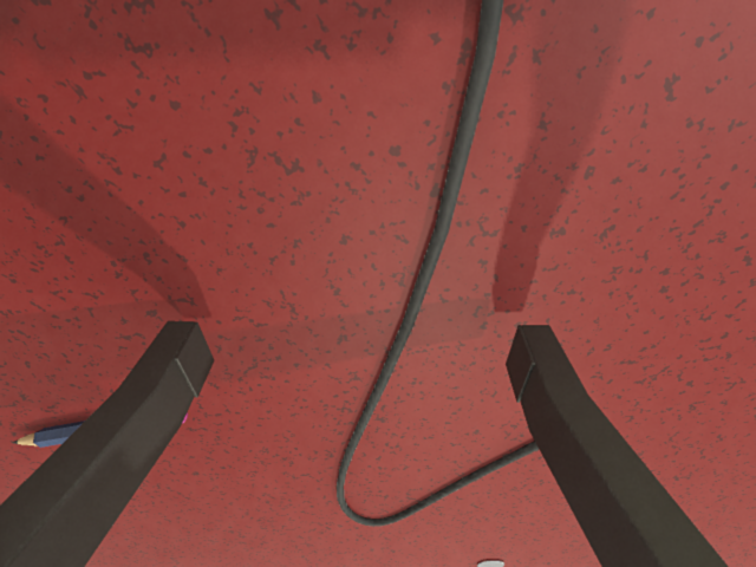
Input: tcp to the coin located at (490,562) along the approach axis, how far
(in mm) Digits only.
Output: 11
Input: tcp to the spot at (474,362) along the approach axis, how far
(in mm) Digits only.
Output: 15
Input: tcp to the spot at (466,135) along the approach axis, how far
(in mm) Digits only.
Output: 12
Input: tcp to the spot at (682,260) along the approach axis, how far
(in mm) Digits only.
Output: 18
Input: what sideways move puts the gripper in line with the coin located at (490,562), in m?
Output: right 0.105
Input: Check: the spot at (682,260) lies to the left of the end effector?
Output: no
